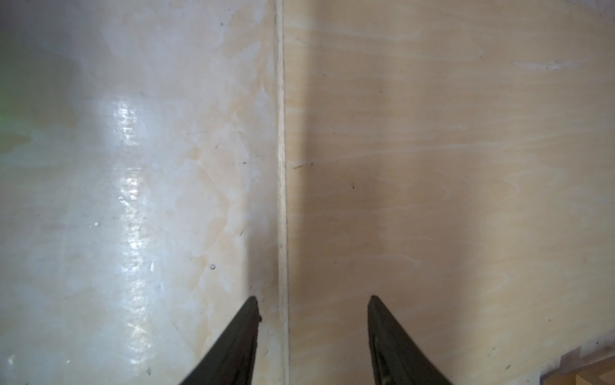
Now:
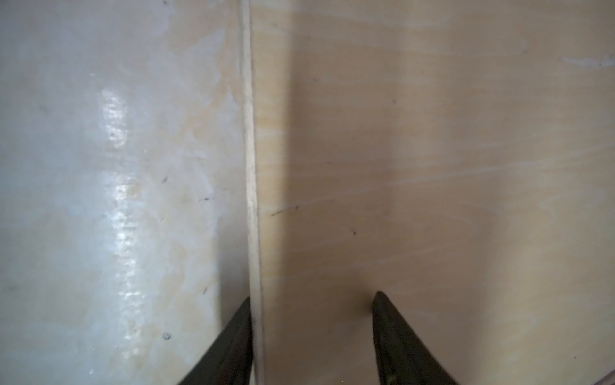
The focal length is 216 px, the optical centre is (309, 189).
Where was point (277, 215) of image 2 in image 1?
[298, 168]
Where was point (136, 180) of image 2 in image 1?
[197, 146]
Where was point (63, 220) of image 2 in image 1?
[149, 172]
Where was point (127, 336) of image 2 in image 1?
[185, 263]
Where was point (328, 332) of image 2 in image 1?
[334, 266]
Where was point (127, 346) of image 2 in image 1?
[185, 271]
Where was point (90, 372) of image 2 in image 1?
[159, 287]
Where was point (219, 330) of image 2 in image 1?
[250, 266]
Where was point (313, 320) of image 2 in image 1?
[322, 254]
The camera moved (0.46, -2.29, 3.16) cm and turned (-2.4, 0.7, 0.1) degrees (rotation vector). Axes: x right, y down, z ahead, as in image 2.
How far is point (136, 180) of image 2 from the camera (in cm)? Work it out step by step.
Match in image 1: (197, 146)
Lens distortion: small
Without the rotation = (197, 146) rotated by (2.4, -0.7, -0.1) degrees = (192, 136)
Shift in x = 192 - 136 = 56 px
Pixels from centre = 192 - 309 = -117 px
Depth = (focal length × move right - pixels from centre × move ahead) / shift = (216 × 0.46 - (-117) × 3.16) / 56 = (99.36 - (-369.72)) / 56 = 469.08 / 56 = 8.4 cm
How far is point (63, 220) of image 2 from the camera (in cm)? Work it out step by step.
Match in image 1: (149, 172)
Lens distortion: small
Without the rotation = (149, 172) rotated by (2.4, -0.7, -0.1) degrees = (144, 163)
Shift in x = 144 - 63 = 81 px
Pixels from centre = 144 - 309 = -165 px
Depth = (focal length × move right - pixels from centre × move ahead) / shift = (216 × 0.46 - (-165) × 3.16) / 81 = (99.36 - (-521.4)) / 81 = 620.76 / 81 = 7.7 cm
